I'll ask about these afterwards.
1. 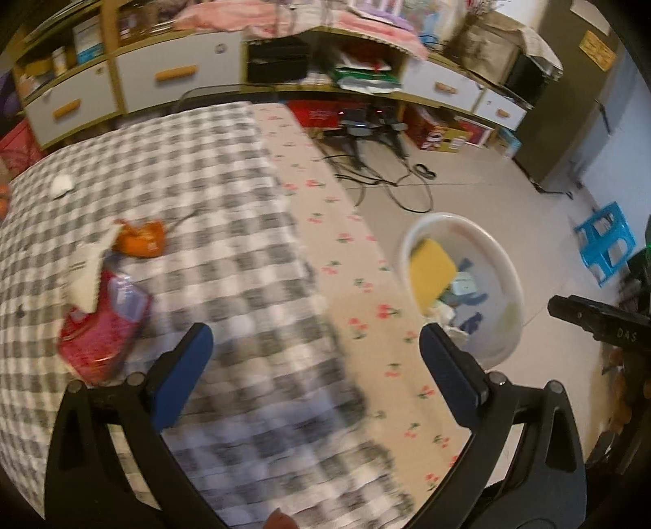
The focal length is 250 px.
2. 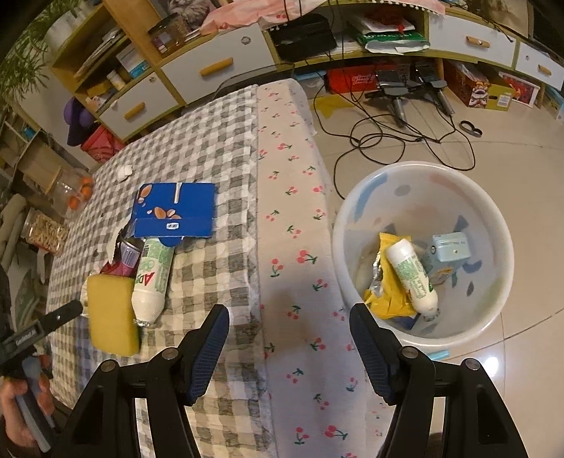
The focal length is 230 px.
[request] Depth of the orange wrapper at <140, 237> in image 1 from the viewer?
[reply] 170 mm.
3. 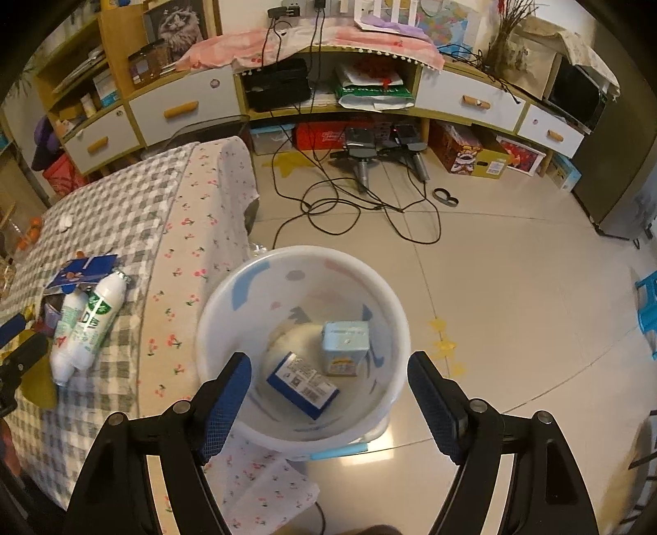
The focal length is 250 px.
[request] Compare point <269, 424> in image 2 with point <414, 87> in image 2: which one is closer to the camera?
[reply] Point <269, 424> in image 2.
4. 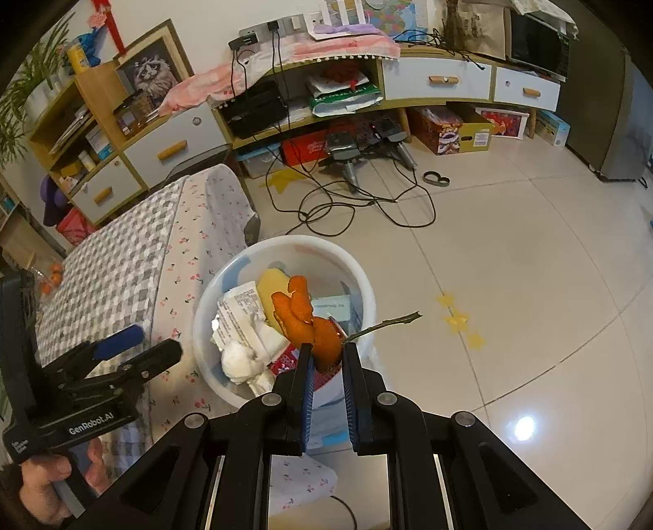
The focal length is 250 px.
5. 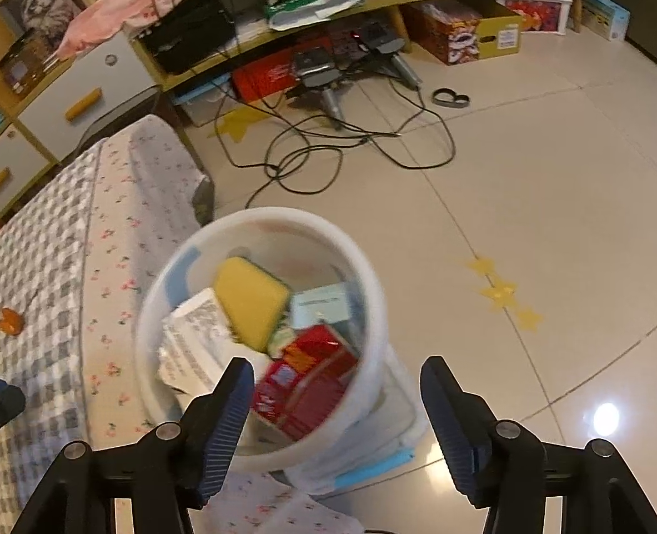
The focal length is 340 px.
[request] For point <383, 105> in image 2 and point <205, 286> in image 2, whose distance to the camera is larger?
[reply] Point <383, 105> in image 2.
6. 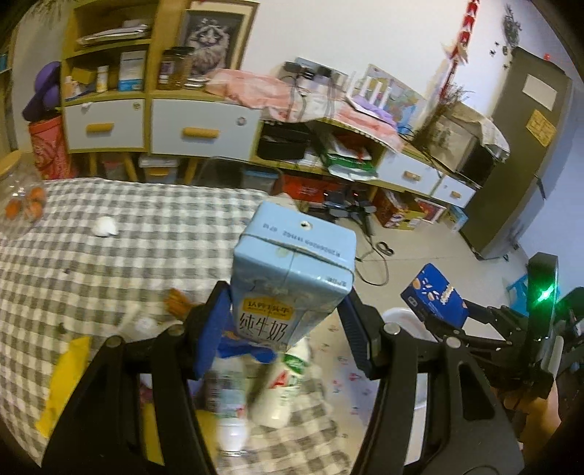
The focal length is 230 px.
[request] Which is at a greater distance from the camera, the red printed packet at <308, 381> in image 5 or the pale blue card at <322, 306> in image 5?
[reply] The pale blue card.
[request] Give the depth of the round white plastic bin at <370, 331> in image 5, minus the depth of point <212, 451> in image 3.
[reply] 130 mm.
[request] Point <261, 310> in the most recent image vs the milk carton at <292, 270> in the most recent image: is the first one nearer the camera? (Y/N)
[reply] N.
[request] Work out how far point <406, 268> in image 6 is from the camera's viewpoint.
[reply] 899 mm.
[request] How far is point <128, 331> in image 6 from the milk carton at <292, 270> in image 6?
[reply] 207 mm.
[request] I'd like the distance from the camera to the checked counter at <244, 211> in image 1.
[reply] 217 mm.
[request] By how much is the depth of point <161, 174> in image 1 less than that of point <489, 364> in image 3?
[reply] 259 mm.
